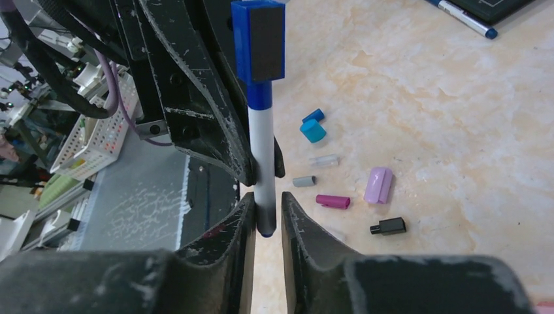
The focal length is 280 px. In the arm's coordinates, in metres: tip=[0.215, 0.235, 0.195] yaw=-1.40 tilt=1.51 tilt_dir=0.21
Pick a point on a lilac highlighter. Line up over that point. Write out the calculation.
Lilac highlighter: at (375, 196)
Spot straight below the gripper: (269, 197)
Offset right in the image: about 0.022 m
Offset up in the image: about 0.071 m
Image right, in the arm's axes = (cos(yaw), sin(yaw)) = (cos(-1.40), sin(-1.40)) = (0.170, -0.985)
Image up, in the arm's axes = (-sin(yaw), cos(yaw)) = (0.985, 0.170)
Move = offset right * image right + offset up * image up = 0.022 * (0.170, -0.985) + 0.071 * (0.985, 0.170) = (0.074, -0.010) m
New position = tip + move = (0.215, 0.235) + (0.074, -0.010) = (0.289, 0.225) m
Distance to move = sqrt(0.074^2 + (-0.010)^2) = 0.075 m
Lined up already (within 0.02 m)? 0.075 >= 0.02, so no
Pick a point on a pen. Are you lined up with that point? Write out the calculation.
Pen: at (475, 27)
Spot straight below the gripper: (269, 197)
Offset right in the image: about 0.184 m
Offset up in the image: about 0.253 m
Image right, in the arm's axes = (cos(yaw), sin(yaw)) = (cos(-1.40), sin(-1.40)) = (0.170, -0.985)
Image up, in the arm's axes = (-sin(yaw), cos(yaw)) = (0.985, 0.170)
Move = offset right * image right + offset up * image up = 0.184 * (0.170, -0.985) + 0.253 * (0.985, 0.170) = (0.280, -0.138) m
New position = tip + move = (0.215, 0.235) + (0.280, -0.138) = (0.495, 0.097) m
Distance to move = sqrt(0.280^2 + (-0.138)^2) = 0.312 m
Lined up (within 0.02 m)? 0.312 >= 0.02, so no
